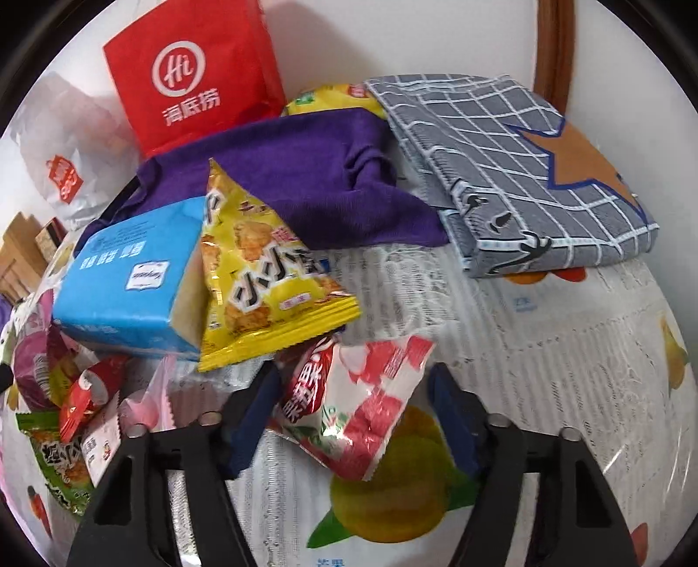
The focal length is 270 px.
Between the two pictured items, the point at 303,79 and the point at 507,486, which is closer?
the point at 507,486

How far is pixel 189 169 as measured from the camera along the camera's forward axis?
0.286 meters

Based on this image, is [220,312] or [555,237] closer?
[220,312]

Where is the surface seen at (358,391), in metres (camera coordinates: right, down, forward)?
(0.001, 0.034, 0.093)

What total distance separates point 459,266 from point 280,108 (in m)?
0.314

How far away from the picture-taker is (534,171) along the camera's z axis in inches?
7.43

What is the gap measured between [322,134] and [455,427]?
0.305 m

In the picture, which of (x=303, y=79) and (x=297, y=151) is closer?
(x=297, y=151)

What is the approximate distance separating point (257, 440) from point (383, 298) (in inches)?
3.88

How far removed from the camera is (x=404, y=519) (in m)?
0.081

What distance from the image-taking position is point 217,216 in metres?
0.095

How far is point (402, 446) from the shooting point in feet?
0.339

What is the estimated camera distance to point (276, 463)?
10.2cm

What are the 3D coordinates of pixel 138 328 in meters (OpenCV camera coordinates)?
(-0.096, 0.014, 0.091)

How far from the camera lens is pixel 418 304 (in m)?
0.144

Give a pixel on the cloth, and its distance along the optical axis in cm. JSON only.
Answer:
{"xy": [538, 211], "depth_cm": 14.0}

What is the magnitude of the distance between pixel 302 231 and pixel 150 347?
11.4 cm

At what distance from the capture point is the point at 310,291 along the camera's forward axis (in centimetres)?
10.2

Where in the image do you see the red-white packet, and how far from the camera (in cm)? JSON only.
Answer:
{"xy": [362, 415], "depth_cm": 8.9}
